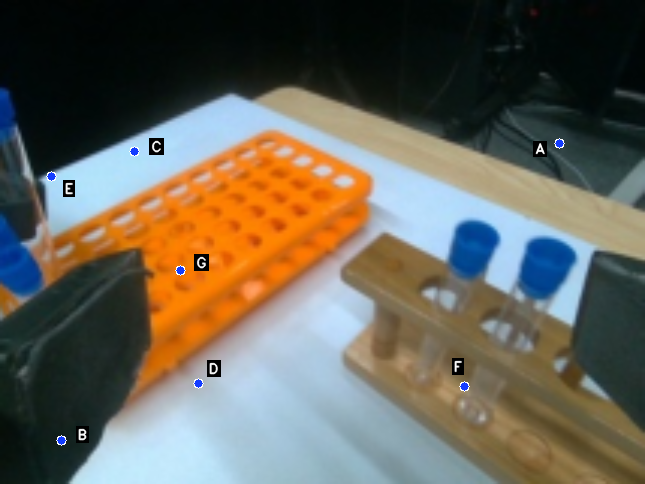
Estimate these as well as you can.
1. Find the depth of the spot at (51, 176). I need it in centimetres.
44.6
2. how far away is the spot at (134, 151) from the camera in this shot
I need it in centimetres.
47.3
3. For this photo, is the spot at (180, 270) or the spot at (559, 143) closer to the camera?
spot at (180, 270)
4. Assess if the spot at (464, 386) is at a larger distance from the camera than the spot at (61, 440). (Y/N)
Y
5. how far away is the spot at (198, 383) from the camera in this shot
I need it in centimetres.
26.1
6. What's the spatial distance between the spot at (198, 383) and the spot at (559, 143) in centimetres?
173.4
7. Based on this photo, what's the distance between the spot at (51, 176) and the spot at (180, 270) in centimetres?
27.9
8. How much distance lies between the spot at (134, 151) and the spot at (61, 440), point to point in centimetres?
46.3
